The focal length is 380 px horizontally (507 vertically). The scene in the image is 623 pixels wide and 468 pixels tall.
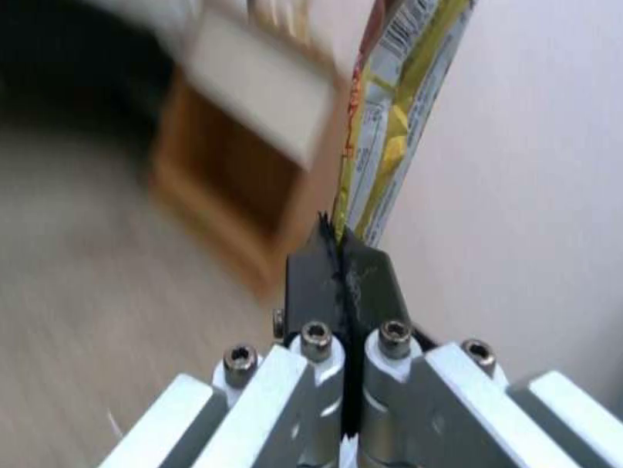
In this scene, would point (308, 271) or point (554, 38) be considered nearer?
point (308, 271)

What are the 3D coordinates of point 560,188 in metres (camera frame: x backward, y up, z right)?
(-1.008, 0.089, 0.656)

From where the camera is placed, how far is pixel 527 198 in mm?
1035

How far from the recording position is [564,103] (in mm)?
995

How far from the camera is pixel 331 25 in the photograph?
118.7 cm

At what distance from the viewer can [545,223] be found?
3.357 feet

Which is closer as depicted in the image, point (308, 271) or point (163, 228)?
point (308, 271)

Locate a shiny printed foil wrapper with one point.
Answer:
(396, 95)

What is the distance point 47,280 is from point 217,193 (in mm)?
523

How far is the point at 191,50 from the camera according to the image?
858 mm

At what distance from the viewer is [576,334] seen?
1.013 meters

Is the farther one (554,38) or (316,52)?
(554,38)

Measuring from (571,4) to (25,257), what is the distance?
1310mm

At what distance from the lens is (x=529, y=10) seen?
1.008m

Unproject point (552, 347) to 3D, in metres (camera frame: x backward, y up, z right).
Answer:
(-1.034, -0.232, 0.656)

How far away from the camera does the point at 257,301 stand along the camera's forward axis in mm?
892

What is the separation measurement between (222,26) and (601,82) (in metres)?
0.941

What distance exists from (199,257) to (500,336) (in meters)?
0.849
